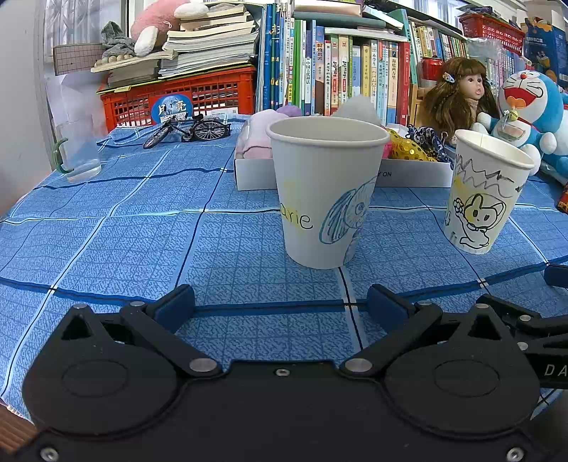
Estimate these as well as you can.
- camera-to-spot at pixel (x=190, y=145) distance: 41.6 cm
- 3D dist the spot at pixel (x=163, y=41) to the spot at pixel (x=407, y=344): 64.5 cm
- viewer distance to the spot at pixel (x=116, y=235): 20.4 cm
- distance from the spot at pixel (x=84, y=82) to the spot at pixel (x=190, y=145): 35.7 cm
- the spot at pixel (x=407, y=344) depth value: 6.5 cm
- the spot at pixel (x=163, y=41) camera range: 43.6 cm
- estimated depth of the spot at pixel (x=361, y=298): 15.3 cm
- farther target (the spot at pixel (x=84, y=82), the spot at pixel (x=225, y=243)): the spot at pixel (x=84, y=82)
